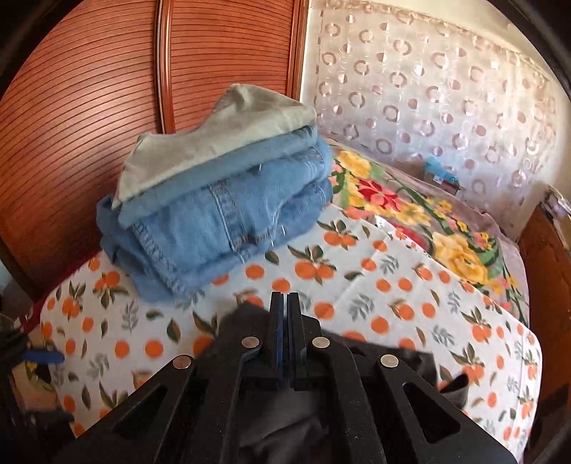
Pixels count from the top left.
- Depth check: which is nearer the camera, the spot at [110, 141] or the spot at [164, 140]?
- The spot at [164, 140]
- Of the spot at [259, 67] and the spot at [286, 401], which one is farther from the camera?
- The spot at [259, 67]
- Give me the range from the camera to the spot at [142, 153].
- Roughly 19.7 centimetres
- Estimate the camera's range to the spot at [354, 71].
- Roughly 140.1 centimetres
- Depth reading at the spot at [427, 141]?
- Roughly 140.2 centimetres
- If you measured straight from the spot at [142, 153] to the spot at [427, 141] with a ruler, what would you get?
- Roughly 195.5 centimetres
